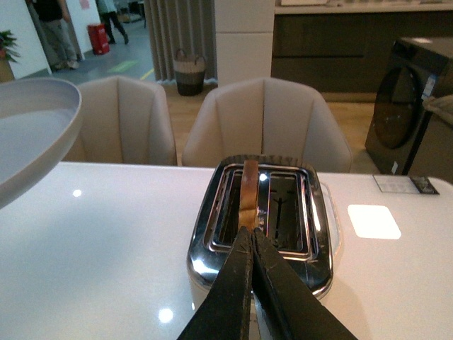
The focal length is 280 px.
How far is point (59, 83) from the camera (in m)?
0.274
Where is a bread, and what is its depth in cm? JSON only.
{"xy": [249, 187], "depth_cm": 31.7}
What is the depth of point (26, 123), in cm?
27.8
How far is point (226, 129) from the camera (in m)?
0.881
